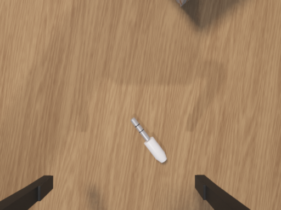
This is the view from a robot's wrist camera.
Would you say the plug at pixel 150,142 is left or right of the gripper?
right
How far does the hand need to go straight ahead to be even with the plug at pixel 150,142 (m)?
0.051
